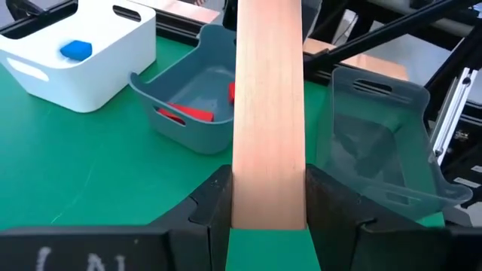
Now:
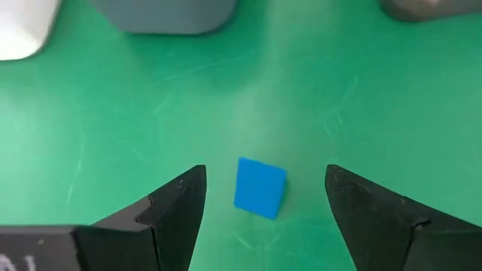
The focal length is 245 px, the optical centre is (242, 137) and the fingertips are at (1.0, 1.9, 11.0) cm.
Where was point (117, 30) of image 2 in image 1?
[149, 125]
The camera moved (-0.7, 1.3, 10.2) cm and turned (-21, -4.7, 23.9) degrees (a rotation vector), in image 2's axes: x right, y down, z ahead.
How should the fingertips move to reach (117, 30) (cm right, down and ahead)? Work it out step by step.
In image 1: (149, 125)
Lens distortion: small
Corrected for the turn = (149, 125) rotated by (21, 4.7, -23.9) degrees = (151, 71)
Shift in y = 71 − 30 = 41 px
Pixels from centre = 71 − 137 = -66 px
Depth = (focal length × move down − pixels from centre × move ahead) ÷ shift = (245 × 1.3 − (-66) × 10.2) ÷ 41 = (318.5 − (-673.2)) ÷ 41 = 991.7 ÷ 41 = 24.2 cm
Right of the camera ≈ -12.5 cm
Down from the camera ≈ -10.8 cm
Offset = (right, down, depth) − fingertips = (-12.5, -10.8, 24.2) − (1.0, 1.9, 11.0) = (-13.5, -12.7, 13.2) cm
If I closed now, would that point be between the fingertips? no
